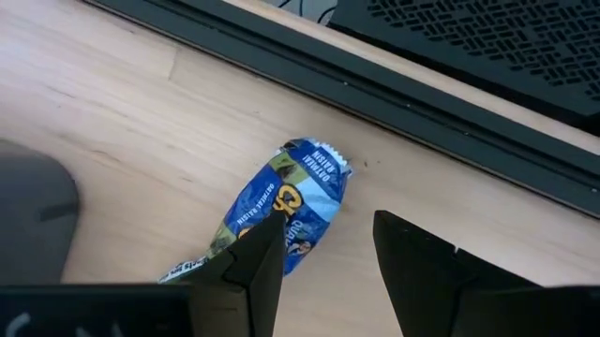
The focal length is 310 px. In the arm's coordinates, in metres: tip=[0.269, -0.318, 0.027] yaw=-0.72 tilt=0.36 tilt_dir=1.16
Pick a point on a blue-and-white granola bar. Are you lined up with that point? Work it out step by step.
Blue-and-white granola bar: pixel (305, 208)
Where the gripper would land: (330, 219)
Gap right in the image ~ -0.009 m
Gap up in the image ~ 0.004 m
Image right, in the arm's axes = (cos(yaw), sin(yaw)) = (cos(-0.72), sin(-0.72)) = (0.752, -0.659)
Image up, in the arm's axes = (-sin(yaw), cos(yaw)) = (0.659, 0.752)
Move = gap right * image right + gap up * image up = -0.009 * (0.752, -0.659) + 0.004 * (0.659, 0.752) = (-0.004, 0.009) m
Goal = tip + move = (0.269, -0.318) + (-0.004, 0.009) = (0.265, -0.309) m
Distance to move = sqrt((-0.004)**2 + 0.009**2) = 0.010 m
Lined up (within 0.02 m)? 0.010 < 0.02, so yes
